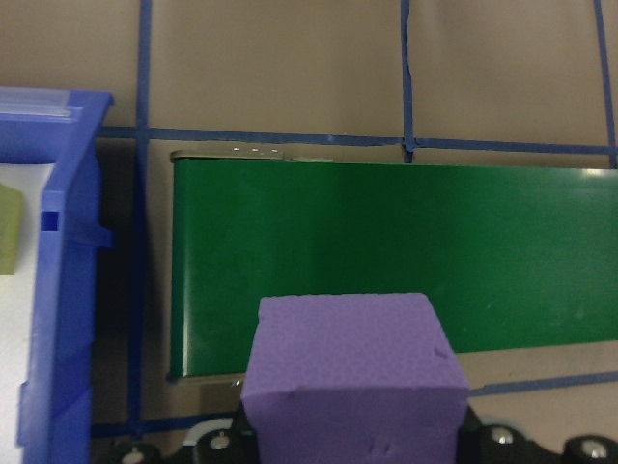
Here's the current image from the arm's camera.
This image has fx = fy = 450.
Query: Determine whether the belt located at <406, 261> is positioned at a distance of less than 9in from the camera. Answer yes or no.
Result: No
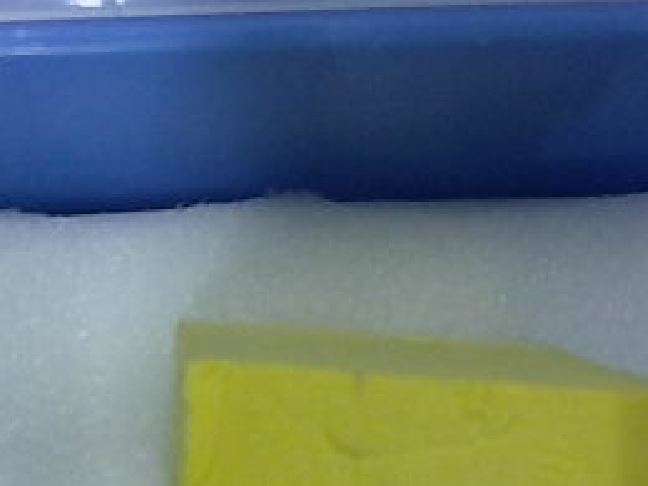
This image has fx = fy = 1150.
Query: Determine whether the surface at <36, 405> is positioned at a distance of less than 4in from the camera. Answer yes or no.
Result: No
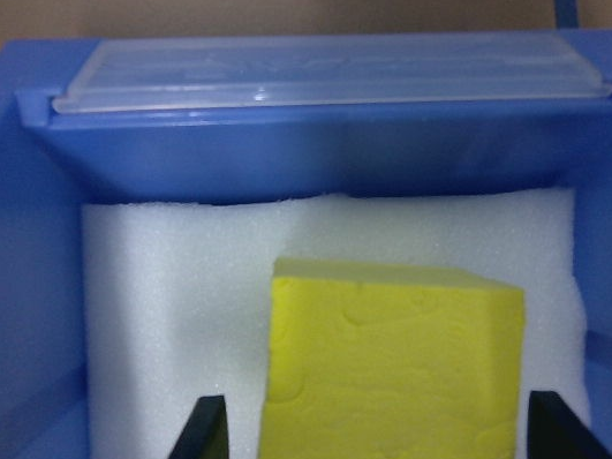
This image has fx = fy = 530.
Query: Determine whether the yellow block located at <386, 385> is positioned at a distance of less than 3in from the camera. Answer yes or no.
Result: No
